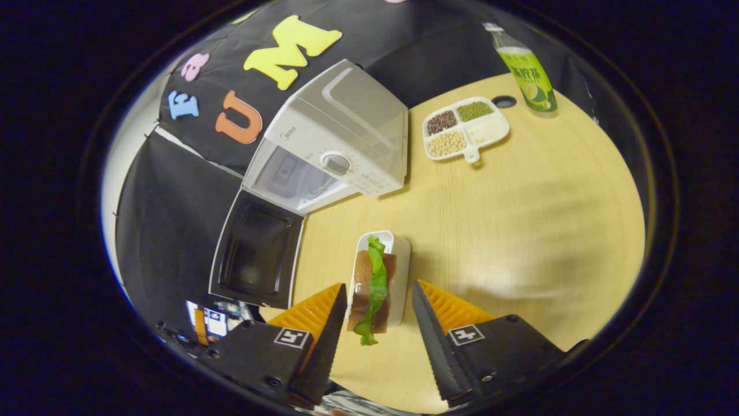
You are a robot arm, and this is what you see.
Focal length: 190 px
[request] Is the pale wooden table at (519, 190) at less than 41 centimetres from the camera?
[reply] yes
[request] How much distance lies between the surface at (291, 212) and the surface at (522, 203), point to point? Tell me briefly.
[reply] Between the surface at (291, 212) and the surface at (522, 203), the distance is 59.3 centimetres.
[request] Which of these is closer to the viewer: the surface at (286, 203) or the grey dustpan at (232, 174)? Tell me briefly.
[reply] I can't tell, because I don't see any grey dustpan.
